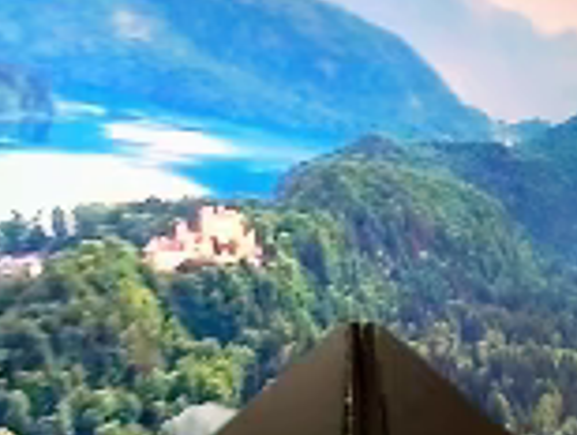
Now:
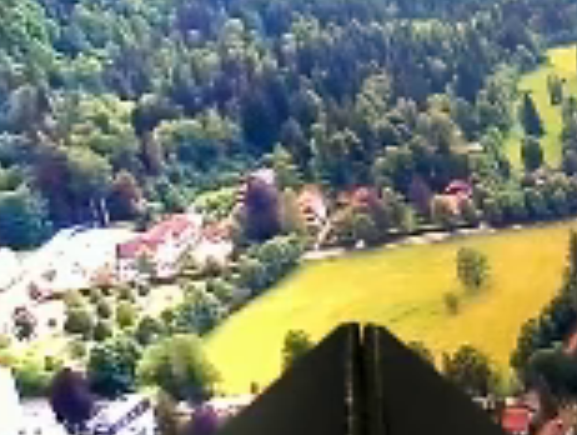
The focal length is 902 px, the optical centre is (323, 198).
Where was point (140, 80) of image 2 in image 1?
hidden
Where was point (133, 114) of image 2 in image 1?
hidden
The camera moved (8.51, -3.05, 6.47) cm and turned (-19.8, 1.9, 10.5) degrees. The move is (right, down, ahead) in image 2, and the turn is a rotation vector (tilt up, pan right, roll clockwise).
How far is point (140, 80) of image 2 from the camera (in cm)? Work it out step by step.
In image 1: hidden, so can't triangulate
Depth ≈ 37.1 cm
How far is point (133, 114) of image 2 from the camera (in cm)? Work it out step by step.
In image 1: hidden, so can't triangulate
Depth ≈ 35.8 cm
